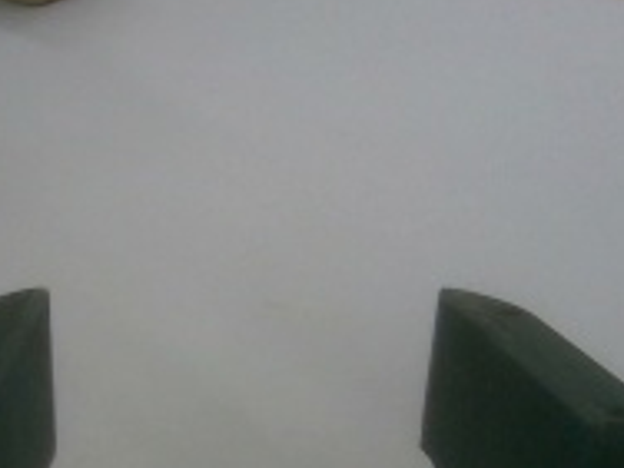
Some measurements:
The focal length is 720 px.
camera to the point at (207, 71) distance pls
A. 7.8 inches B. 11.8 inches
B
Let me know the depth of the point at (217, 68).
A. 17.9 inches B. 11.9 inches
B
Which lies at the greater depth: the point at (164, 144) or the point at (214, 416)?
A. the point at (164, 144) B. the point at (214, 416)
A
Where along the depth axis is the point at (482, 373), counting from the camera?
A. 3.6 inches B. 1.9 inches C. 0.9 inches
A
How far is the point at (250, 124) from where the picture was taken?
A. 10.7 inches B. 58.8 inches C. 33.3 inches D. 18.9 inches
A
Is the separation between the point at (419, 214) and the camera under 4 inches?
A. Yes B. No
B
